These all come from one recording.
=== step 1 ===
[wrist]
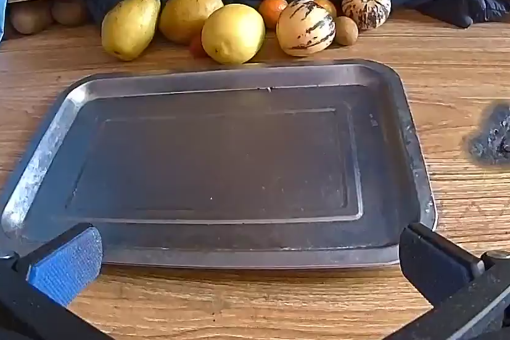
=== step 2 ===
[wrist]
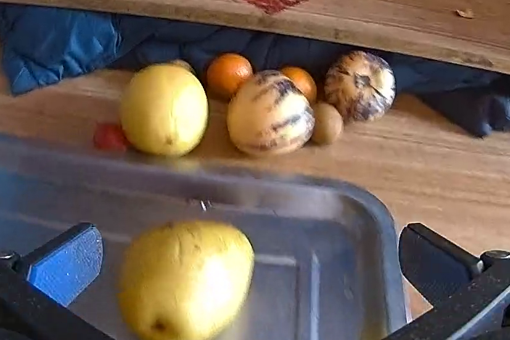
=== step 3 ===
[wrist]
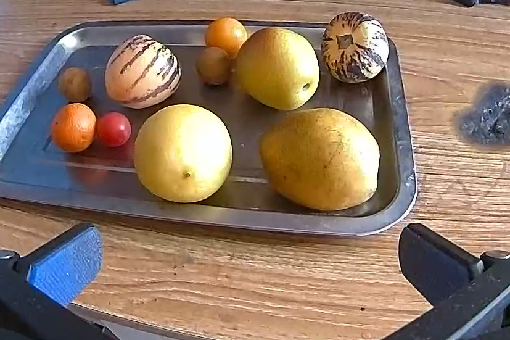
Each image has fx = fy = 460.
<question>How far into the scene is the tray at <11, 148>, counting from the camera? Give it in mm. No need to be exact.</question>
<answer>315</answer>
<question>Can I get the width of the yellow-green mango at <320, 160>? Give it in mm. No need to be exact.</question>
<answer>65</answer>
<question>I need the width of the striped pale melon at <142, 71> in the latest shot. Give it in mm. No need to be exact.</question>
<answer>51</answer>
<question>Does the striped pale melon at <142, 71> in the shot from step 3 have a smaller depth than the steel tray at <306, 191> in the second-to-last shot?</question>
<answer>No</answer>
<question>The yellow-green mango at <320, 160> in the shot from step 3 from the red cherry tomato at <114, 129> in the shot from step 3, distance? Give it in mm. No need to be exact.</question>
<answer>144</answer>
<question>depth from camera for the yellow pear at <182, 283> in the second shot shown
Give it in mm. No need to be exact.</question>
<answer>171</answer>
